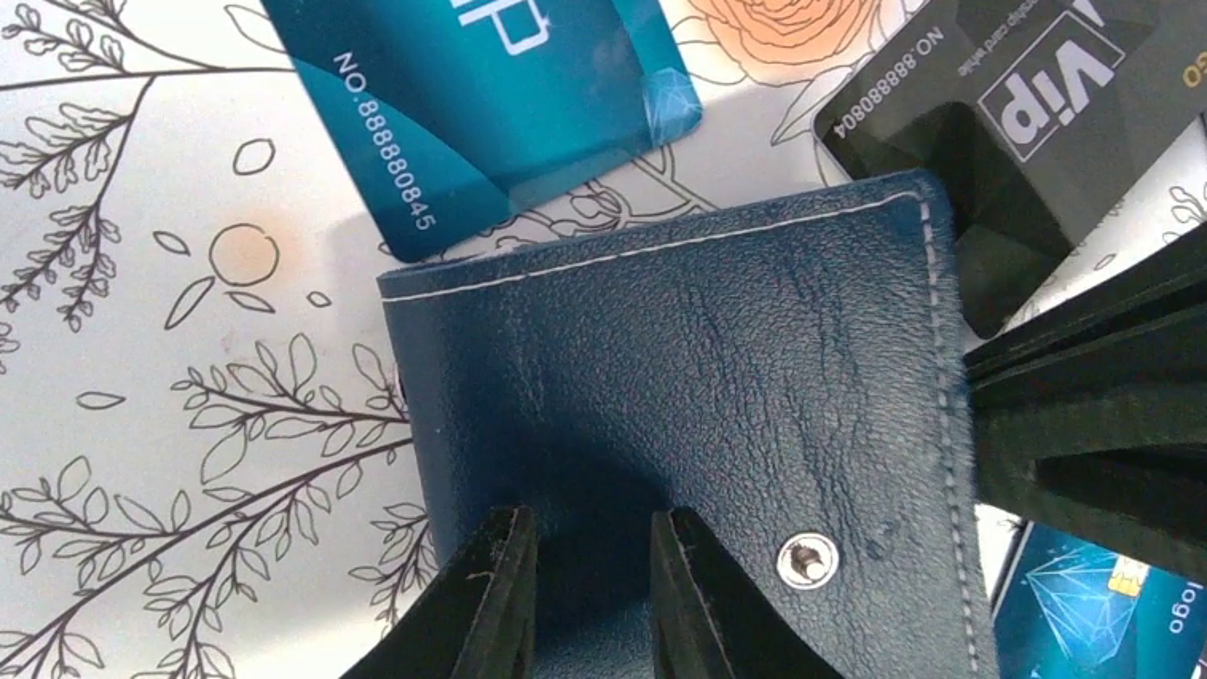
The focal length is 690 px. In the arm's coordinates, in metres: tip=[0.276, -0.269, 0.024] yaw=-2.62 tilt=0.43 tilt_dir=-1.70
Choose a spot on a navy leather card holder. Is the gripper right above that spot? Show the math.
Navy leather card holder: pixel (695, 361)
Where the gripper would land: (595, 541)
Error right in the picture ≈ 0.013 m
Error up in the picture ≈ 0.025 m
Picture right, in the arm's axes = (cos(yaw), sin(yaw)) = (cos(-2.62), sin(-2.62)) = (-0.867, -0.498)
Picture up, in the arm's axes = (-sin(yaw), cos(yaw)) = (0.498, -0.867)
Move = error right * picture right + error up * picture up = 0.013 * (-0.867, -0.498) + 0.025 * (0.498, -0.867) = (0.001, -0.028) m
Target = tip + move = (0.276, -0.269) + (0.001, -0.028) = (0.277, -0.297) m
Length of the move = sqrt(0.001^2 + (-0.028)^2) = 0.028 m
Lined up (within 0.02 m)? 0.028 >= 0.02, so no
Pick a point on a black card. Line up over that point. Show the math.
Black card: pixel (1043, 80)
Where the gripper would land: (595, 541)
Error right in the picture ≈ 0.089 m
Error up in the picture ≈ 0.069 m
Picture right, in the arm's axes = (cos(yaw), sin(yaw)) = (cos(-2.62), sin(-2.62)) = (-0.867, -0.498)
Picture up, in the arm's axes = (-sin(yaw), cos(yaw)) = (0.498, -0.867)
Move = error right * picture right + error up * picture up = 0.089 * (-0.867, -0.498) + 0.069 * (0.498, -0.867) = (-0.043, -0.104) m
Target = tip + move = (0.276, -0.269) + (-0.043, -0.104) = (0.233, -0.373) m
Length of the move = sqrt((-0.043)^2 + (-0.104)^2) = 0.113 m
Already lined up (within 0.02 m)? 0.113 >= 0.02, so no
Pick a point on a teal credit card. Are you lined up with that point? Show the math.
Teal credit card: pixel (474, 29)
Where the gripper would land: (595, 541)
Error right in the picture ≈ -0.014 m
Error up in the picture ≈ 0.072 m
Picture right, in the arm's axes = (cos(yaw), sin(yaw)) = (cos(-2.62), sin(-2.62)) = (-0.867, -0.498)
Picture up, in the arm's axes = (-sin(yaw), cos(yaw)) = (0.498, -0.867)
Move = error right * picture right + error up * picture up = -0.014 * (-0.867, -0.498) + 0.072 * (0.498, -0.867) = (0.048, -0.055) m
Target = tip + move = (0.276, -0.269) + (0.048, -0.055) = (0.324, -0.324) m
Length of the move = sqrt(0.048^2 + (-0.055)^2) = 0.073 m
Lined up (within 0.02 m)? 0.073 >= 0.02, so no
